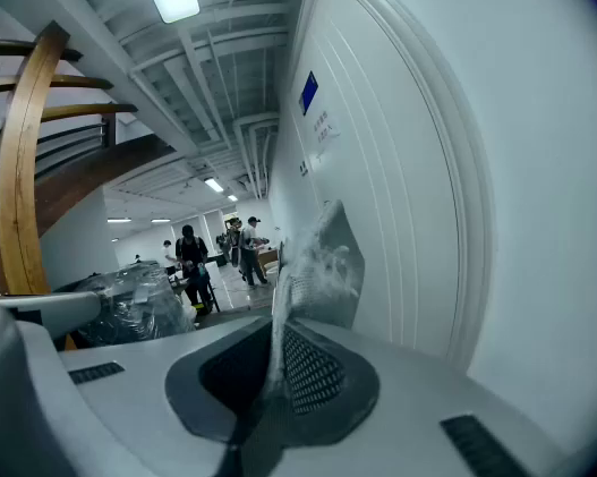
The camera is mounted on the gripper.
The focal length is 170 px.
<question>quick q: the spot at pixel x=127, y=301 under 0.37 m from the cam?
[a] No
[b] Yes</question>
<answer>[a] No</answer>
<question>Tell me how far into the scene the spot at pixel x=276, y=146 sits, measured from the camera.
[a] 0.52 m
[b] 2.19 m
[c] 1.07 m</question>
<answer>[b] 2.19 m</answer>
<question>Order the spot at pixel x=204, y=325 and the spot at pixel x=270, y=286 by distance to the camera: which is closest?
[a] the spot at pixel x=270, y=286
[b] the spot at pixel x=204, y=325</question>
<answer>[b] the spot at pixel x=204, y=325</answer>
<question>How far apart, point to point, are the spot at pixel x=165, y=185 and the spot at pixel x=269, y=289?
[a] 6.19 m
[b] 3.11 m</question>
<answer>[b] 3.11 m</answer>
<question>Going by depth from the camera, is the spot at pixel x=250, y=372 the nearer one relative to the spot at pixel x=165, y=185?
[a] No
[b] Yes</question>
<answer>[b] Yes</answer>
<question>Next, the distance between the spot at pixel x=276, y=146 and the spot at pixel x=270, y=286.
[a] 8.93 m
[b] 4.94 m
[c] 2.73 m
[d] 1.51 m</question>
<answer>[c] 2.73 m</answer>
